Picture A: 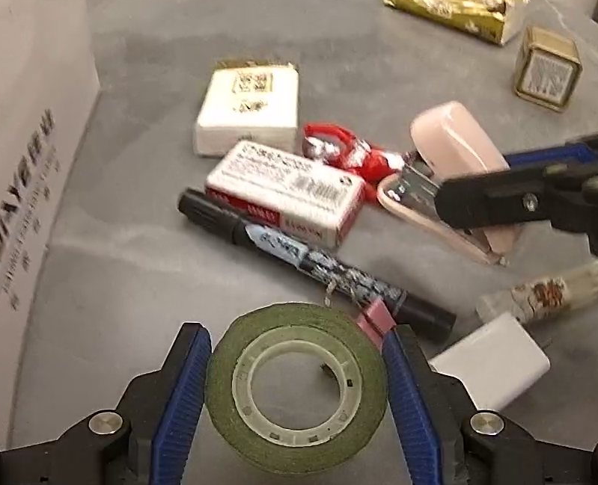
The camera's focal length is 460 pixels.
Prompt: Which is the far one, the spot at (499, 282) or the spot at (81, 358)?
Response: The spot at (499, 282).

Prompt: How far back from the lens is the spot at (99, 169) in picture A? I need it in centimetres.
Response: Approx. 23.9 cm.

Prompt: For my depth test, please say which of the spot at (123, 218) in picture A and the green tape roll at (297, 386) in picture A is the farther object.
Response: The spot at (123, 218) in picture A.

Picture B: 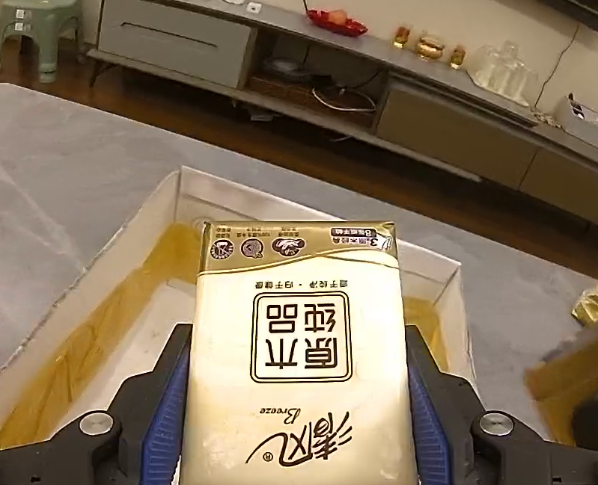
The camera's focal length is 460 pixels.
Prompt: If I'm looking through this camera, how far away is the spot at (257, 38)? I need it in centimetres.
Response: Approx. 145.6 cm.

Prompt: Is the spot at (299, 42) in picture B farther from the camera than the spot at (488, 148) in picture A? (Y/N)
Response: Y.

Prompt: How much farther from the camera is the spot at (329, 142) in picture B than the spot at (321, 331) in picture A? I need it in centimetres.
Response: 167.0 cm.

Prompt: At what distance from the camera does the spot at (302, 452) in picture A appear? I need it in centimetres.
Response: Approx. 10.4 cm.

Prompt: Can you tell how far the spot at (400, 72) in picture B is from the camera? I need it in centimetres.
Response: Approx. 142.3 cm.

